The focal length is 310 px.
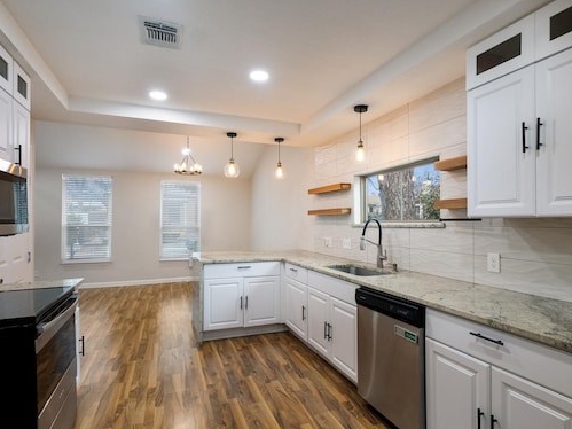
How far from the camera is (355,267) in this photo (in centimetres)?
310

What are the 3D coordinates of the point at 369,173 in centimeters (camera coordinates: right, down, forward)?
(90, -44, 337)

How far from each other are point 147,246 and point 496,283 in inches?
246

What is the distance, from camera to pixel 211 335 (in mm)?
3472

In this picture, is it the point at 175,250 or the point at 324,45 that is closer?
the point at 324,45

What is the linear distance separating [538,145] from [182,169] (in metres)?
4.78

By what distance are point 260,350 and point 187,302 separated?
240cm

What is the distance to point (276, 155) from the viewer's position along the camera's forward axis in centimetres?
580

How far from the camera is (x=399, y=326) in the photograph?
1.86 m

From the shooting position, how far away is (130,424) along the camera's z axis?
1.96m

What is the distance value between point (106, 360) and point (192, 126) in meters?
2.54

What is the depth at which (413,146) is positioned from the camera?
2.72 metres

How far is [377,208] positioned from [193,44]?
7.45 feet

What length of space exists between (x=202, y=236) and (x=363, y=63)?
5.48 m

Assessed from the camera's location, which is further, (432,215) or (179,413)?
(432,215)

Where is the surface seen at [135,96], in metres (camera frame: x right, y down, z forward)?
(-1.43, -1.12, 2.98)

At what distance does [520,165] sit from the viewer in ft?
5.27

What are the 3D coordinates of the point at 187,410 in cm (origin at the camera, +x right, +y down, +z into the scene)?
(-70, 138, 213)

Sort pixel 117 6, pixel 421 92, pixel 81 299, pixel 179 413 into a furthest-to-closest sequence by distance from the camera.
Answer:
pixel 81 299
pixel 421 92
pixel 179 413
pixel 117 6

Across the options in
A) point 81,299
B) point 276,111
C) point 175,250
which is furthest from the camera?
point 175,250

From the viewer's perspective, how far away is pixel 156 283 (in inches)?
257

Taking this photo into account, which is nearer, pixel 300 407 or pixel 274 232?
pixel 300 407

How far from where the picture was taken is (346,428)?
6.38 ft
